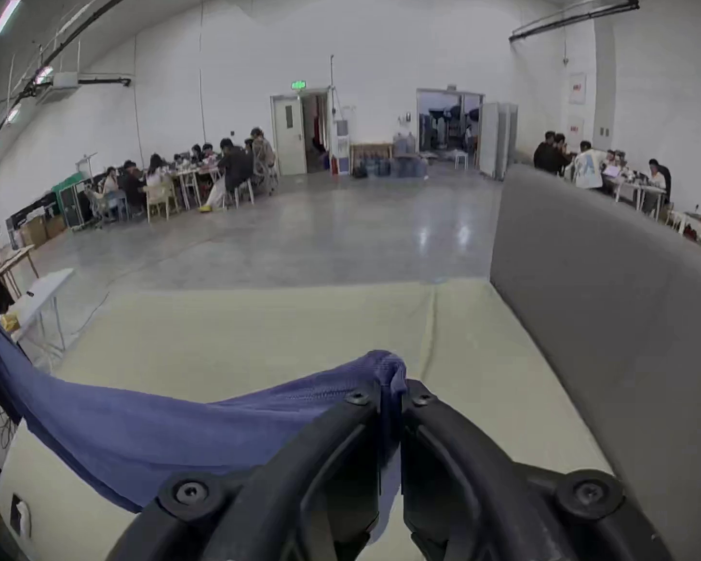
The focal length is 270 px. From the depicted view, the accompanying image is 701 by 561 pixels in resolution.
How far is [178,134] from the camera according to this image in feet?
18.83

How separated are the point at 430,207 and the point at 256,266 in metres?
2.58

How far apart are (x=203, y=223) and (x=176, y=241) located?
0.65 m

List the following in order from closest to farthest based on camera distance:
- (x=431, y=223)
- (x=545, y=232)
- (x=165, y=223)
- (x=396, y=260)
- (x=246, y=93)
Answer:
(x=545, y=232), (x=396, y=260), (x=431, y=223), (x=165, y=223), (x=246, y=93)

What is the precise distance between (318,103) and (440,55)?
3.15 m

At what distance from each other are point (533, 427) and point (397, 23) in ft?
23.93

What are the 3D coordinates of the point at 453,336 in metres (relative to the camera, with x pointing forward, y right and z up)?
(0.818, 0.323, -0.184)

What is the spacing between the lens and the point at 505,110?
4.41 meters

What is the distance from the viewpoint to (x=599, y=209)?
1.349 feet

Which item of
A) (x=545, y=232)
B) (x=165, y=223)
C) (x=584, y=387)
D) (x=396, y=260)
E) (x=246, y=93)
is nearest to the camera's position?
(x=584, y=387)

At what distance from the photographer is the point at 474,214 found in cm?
341.3

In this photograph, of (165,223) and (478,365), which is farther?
(165,223)

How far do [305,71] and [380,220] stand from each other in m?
4.62

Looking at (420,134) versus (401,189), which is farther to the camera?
(420,134)

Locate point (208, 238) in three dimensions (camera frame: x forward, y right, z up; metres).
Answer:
(3.242, -1.840, 0.515)

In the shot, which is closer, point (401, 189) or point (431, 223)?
point (431, 223)

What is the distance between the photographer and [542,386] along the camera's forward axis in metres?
0.59

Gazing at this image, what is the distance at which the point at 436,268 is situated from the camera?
89.14 inches

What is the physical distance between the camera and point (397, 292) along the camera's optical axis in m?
1.07

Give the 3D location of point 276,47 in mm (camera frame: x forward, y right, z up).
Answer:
(4734, -1963, 5352)

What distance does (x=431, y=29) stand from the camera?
170.04 inches

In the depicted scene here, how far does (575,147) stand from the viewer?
4.69 metres

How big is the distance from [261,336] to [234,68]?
712.9cm
